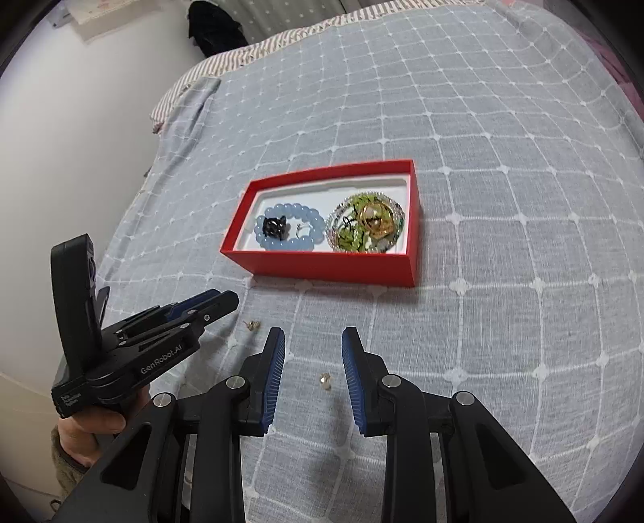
Operator: Please report the distance between the lens and point 330,359. In meters, please.
Robot: 0.196
Operator: How far does the camera sit from point 173,437 in meters?
Robot: 0.050
Operator: How far away does point 216,170 sit from the point where this was shot in meters?
Robot: 0.474
Operator: distance point 216,170 and point 173,437
In meters, please.
Robot: 0.529
Operator: Looking at this photo, what's the depth of point 315,219 in meters?
Robot: 0.217
Operator: Estimate the distance from the camera to point 261,208. In meters, please.
Robot: 0.268
Operator: How far is point 461,112 from me, looking through this camera in meters?
Robot: 0.267
